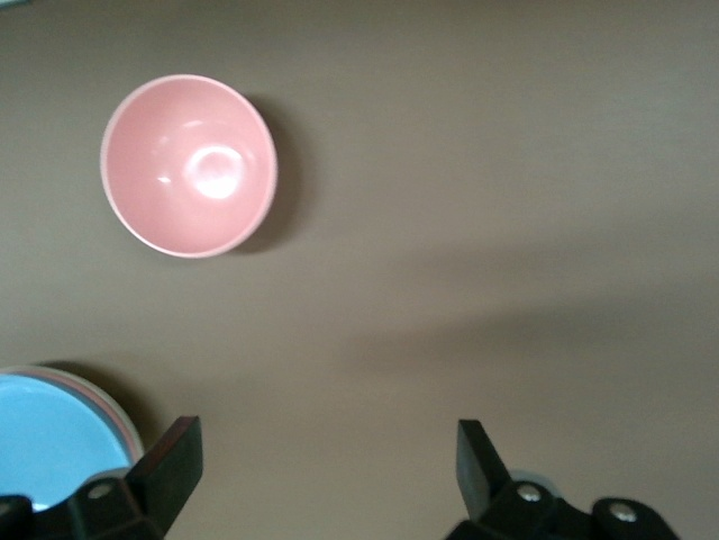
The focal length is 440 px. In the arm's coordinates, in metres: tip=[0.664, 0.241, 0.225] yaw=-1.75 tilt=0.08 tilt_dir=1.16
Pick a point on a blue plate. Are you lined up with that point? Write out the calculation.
Blue plate: at (51, 434)
Spot straight below the gripper: (366, 314)
Error right in the picture ~ -0.301 m
Error up in the picture ~ -0.115 m
Picture right, in the arm's axes = (cos(yaw), sin(yaw)) = (cos(-1.75), sin(-1.75)) = (-0.178, -0.984)
Picture up, in the arm's axes = (-sin(yaw), cos(yaw)) = (0.984, -0.178)
Move = error right * picture right + error up * picture up = -0.301 * (-0.178, -0.984) + (-0.115) * (0.984, -0.178) = (-0.060, 0.317) m
New position = tip + move = (0.664, 0.241) + (-0.060, 0.317) = (0.604, 0.558) m
Length of the move = sqrt((-0.060)**2 + 0.317**2) = 0.323 m
Lined up (within 0.02 m)? 0.323 >= 0.02, so no
